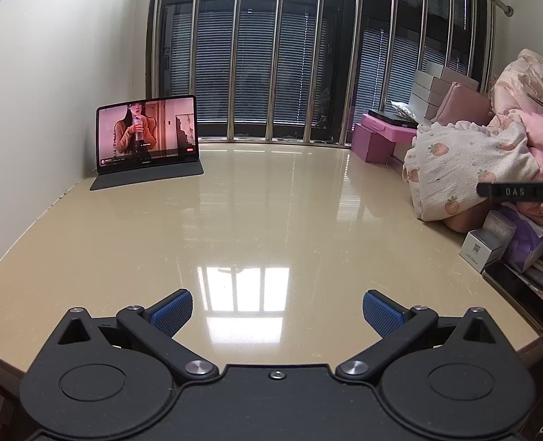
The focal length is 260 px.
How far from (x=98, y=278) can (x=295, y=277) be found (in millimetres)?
267

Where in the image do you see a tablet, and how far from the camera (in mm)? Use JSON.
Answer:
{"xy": [147, 134], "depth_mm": 632}

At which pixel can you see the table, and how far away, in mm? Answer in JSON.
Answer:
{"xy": [256, 220], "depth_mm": 446}

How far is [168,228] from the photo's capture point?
41.0 centimetres

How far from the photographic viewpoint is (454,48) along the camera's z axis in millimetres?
700

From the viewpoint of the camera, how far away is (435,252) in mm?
392

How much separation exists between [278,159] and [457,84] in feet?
1.87

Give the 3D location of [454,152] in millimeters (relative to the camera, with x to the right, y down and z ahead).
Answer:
(353, -136, 416)

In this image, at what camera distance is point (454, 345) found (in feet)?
0.19

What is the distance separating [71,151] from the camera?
20.29 inches

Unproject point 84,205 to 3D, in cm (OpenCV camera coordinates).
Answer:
(-39.7, -3.4, 46.2)

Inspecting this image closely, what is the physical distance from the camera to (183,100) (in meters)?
0.65

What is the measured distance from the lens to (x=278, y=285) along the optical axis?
319 mm

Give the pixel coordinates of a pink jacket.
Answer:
[532, 134]

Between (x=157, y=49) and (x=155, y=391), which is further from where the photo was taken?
(x=157, y=49)

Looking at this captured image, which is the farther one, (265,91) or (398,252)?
(265,91)

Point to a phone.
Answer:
(519,294)

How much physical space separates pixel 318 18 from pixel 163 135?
1.976ft

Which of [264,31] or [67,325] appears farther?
[264,31]

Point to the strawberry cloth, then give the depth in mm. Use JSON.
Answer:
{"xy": [465, 170], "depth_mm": 386}

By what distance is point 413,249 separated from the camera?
398 mm

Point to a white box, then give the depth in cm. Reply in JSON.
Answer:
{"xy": [482, 246], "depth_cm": 33.7}

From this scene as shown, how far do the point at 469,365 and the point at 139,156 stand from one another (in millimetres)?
742
